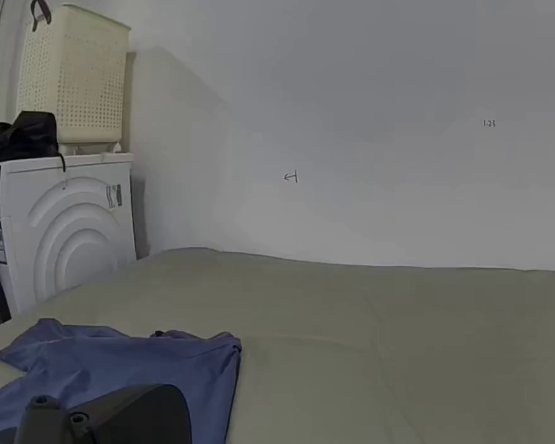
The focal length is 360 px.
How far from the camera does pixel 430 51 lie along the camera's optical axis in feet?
3.192

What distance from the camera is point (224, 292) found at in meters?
0.860

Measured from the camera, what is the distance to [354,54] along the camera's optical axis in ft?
3.466

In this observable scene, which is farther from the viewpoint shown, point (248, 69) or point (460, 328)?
point (248, 69)

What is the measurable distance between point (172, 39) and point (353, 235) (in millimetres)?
1014

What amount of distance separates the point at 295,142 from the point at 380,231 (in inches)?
15.83

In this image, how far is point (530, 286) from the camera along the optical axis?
756 mm

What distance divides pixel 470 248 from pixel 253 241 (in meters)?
0.735

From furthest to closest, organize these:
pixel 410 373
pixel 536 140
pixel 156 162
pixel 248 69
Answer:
1. pixel 156 162
2. pixel 248 69
3. pixel 536 140
4. pixel 410 373

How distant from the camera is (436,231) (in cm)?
105.0

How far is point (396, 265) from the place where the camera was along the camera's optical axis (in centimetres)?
110.8

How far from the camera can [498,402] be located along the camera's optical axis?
365 mm

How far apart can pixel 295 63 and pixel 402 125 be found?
0.411 metres

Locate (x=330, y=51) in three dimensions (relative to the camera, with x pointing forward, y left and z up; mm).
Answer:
(1082, -142, 554)

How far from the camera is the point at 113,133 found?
1.284 meters

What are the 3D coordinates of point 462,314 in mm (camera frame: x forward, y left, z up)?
(647, -368, -195)

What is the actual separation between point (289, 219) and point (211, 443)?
89.2 centimetres

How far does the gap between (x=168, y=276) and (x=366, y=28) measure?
3.124ft

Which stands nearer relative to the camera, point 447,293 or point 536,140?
point 447,293

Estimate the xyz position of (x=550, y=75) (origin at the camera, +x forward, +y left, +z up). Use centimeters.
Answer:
(84.5, -82.9, 49.1)

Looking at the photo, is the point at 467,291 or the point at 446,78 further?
the point at 446,78

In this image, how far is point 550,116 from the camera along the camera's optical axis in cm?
86.7

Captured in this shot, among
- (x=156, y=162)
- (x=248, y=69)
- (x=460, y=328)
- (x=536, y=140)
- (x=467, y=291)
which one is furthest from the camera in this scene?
(x=156, y=162)
